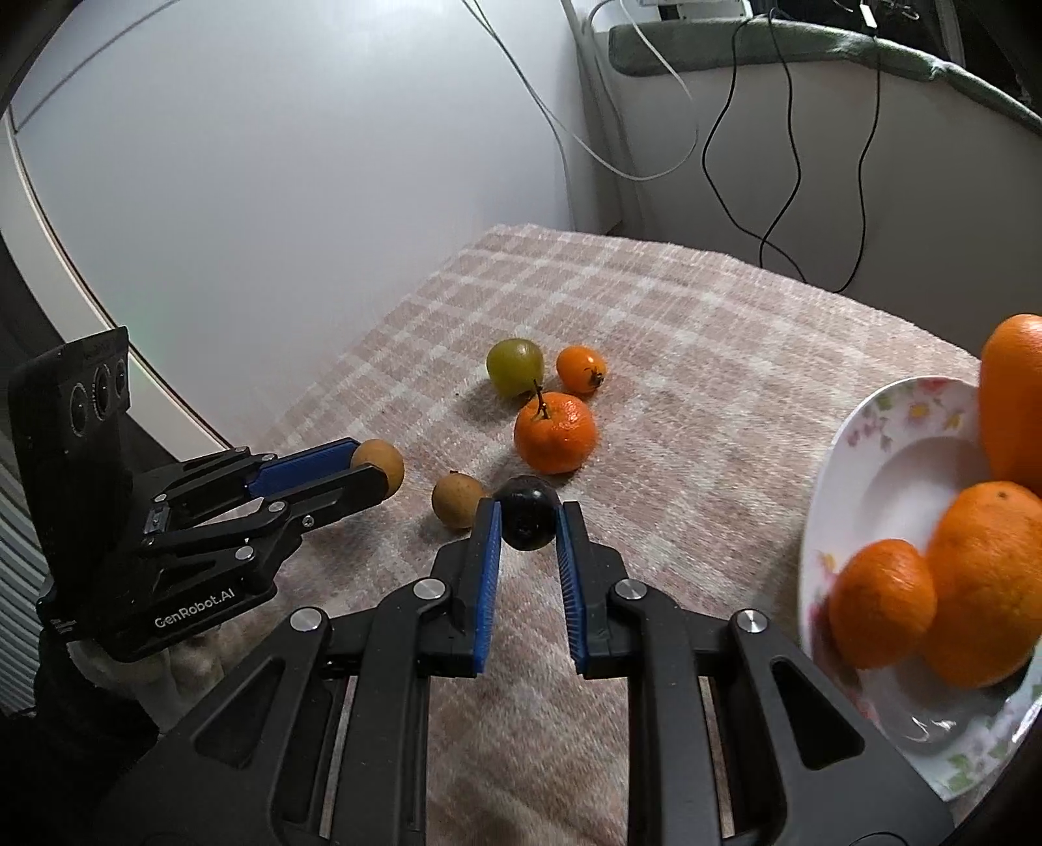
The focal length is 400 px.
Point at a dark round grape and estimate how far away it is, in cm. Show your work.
Position in the image: (529, 504)
Edges: (521, 476), (537, 548)
Span in pixels = √((537 - 521)² + (548 - 476)²) = 74 px
Physical span ≈ 2.5 cm
Depth = focal length · physical span / span in pixels = 400 · 2.5 / 74 = 13.5 cm
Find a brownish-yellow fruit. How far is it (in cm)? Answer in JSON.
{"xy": [381, 453], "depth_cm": 17.2}
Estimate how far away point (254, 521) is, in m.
0.117
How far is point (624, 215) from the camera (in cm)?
58.8
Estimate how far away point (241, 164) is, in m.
0.215
